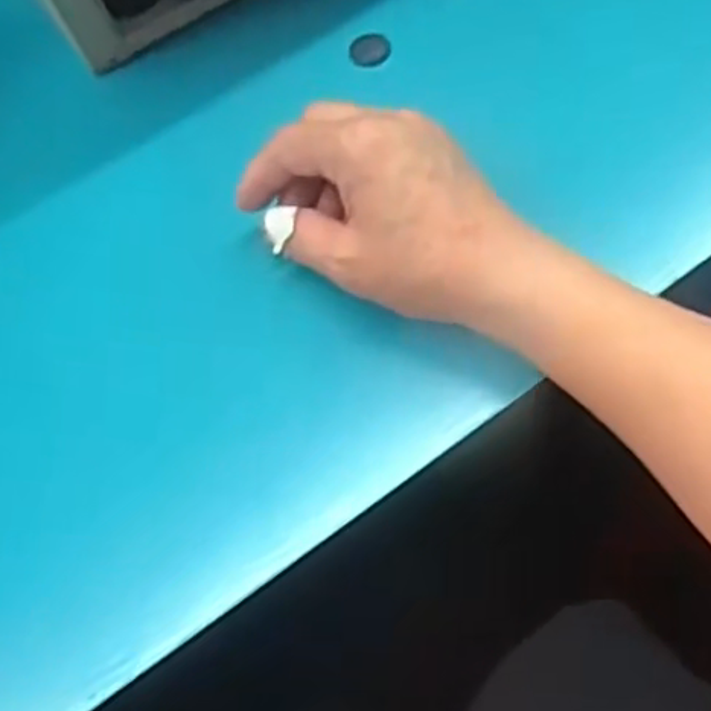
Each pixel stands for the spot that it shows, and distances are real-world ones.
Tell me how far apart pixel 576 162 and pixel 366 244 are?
0.187m

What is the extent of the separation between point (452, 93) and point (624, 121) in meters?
0.096

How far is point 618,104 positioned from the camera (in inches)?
19.17

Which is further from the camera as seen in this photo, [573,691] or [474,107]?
[474,107]

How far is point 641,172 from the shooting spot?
19.14 inches

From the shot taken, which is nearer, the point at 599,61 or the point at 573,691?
the point at 573,691

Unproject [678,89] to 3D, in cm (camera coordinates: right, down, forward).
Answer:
(18.1, -14.8, 48.6)

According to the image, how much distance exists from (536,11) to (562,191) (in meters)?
0.099

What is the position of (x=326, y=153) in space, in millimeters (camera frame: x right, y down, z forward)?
(-10, -79, 363)

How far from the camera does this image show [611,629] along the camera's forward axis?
1.426 ft

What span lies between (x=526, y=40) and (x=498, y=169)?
0.072 meters

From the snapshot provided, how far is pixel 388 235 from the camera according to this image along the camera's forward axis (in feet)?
1.149

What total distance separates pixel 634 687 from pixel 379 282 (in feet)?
0.795

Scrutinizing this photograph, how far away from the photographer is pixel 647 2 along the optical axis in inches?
19.39

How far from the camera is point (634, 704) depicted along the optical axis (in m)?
0.418

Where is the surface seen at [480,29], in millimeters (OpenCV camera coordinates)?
(70, -177, 495)

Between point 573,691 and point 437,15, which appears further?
point 437,15

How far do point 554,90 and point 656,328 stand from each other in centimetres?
23.6

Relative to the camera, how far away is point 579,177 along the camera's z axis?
0.488 meters

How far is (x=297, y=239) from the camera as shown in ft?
1.262

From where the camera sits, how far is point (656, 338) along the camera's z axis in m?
0.297
